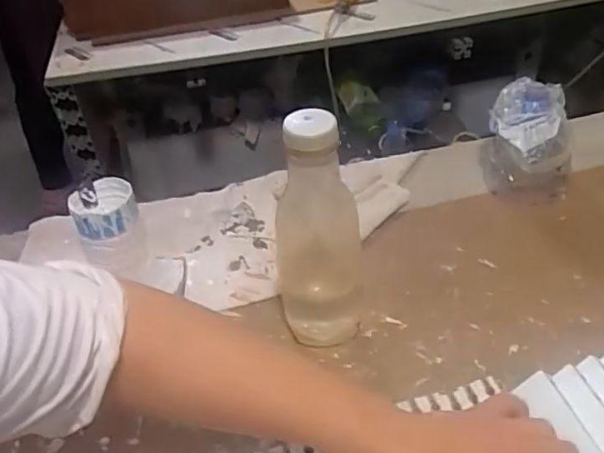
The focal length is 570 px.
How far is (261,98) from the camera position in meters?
1.635

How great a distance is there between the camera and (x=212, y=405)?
34.6cm

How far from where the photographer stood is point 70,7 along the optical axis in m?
1.402

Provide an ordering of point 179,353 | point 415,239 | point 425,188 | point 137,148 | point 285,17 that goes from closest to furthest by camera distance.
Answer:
point 179,353, point 415,239, point 425,188, point 285,17, point 137,148

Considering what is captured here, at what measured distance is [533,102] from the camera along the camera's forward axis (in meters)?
0.632

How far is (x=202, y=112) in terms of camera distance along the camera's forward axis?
171.9 cm

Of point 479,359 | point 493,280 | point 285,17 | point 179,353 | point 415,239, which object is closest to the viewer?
point 179,353

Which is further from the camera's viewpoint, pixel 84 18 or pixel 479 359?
pixel 84 18

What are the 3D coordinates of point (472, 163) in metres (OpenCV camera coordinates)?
(0.232, -0.085, 0.764)

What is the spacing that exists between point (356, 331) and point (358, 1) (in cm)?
109.8

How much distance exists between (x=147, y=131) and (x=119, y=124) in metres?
0.106

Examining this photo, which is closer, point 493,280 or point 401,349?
point 401,349

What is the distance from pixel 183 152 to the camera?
166.5 cm

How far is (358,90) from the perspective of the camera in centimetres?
153.2

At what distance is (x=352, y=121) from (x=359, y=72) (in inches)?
6.40

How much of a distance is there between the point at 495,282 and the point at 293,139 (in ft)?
0.976

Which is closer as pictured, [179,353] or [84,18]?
[179,353]

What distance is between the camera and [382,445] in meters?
0.360

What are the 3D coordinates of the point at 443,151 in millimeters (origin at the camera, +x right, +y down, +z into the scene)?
(201, -106, 799)

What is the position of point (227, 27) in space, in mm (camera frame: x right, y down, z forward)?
(-173, -462, 1318)

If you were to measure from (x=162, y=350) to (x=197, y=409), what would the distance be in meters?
0.044

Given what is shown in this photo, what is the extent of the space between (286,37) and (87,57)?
0.440m

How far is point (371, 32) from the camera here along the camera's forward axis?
127.4cm
